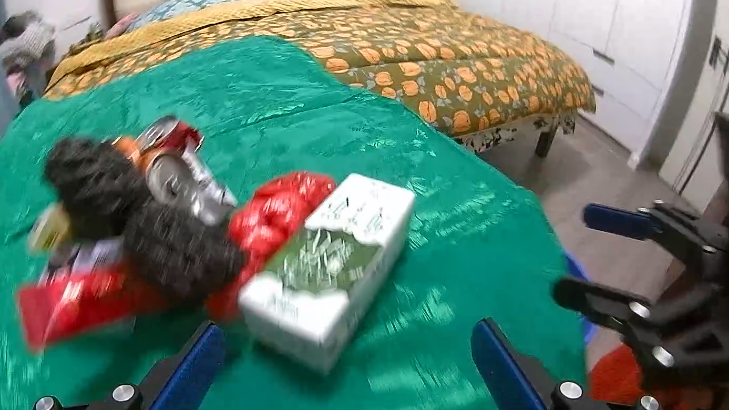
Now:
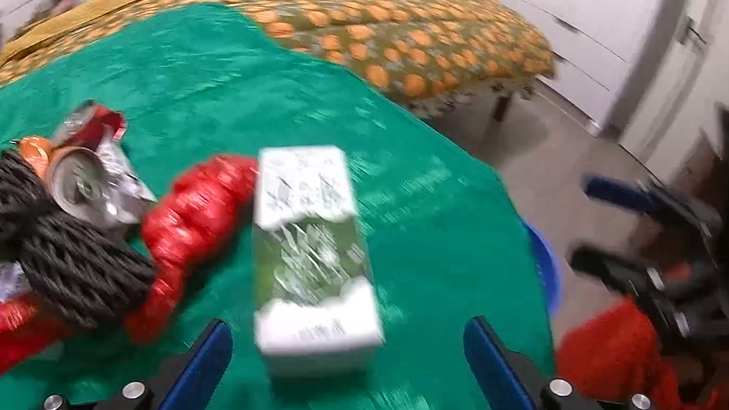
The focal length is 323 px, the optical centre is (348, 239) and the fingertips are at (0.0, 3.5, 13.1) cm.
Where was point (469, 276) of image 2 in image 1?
[508, 285]
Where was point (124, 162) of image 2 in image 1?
[205, 171]
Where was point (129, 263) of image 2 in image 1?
[221, 248]
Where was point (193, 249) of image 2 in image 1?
[273, 246]
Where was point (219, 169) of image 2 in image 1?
[300, 182]
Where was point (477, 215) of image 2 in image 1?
[518, 234]
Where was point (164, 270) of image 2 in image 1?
[247, 261]
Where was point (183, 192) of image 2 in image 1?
[265, 199]
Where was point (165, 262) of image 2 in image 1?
[249, 254]
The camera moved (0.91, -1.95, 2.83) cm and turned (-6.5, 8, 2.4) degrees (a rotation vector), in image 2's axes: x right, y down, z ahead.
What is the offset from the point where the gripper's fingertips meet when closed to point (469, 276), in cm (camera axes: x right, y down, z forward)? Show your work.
Same point in image 1: (508, 285)
Lens distortion: large, but it mostly cancels out here
Corrected for the turn = (508, 285) rotated by (6.5, -8, -2.4) degrees = (455, 241)
Shift in y = 241 - 276 = -35 px
Pixels from centre = 241 - 239 = 2 px
Depth = (focal length * move down - pixels from centre * move ahead) / shift = (323 * (-1.95) - 2 * 2.83) / (-35) = (-629.85 - 5.66) / (-35) = -635.51 / (-35) = 18.2 cm
Right of the camera: about 7.2 cm
Down from the camera: about 2.3 cm
Offset = (right, down, depth) - fingertips = (7.2, 2.3, 18.2) - (0.0, 3.5, 13.1) = (7.2, -1.2, 5.1) cm
If I closed now, would that point be between the fingertips? no
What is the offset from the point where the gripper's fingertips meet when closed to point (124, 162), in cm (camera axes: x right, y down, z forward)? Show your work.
Same point in image 1: (205, 171)
Lens distortion: too large to triangulate
Depth by eye: about 17.1 cm
Right of the camera: about -14.9 cm
Down from the camera: about -5.1 cm
Offset = (right, down, depth) - fingertips = (-14.9, -5.1, 17.1) - (0.0, 3.5, 13.1) = (-14.9, -8.6, 4.0) cm
If I closed now, would that point be between the fingertips? no
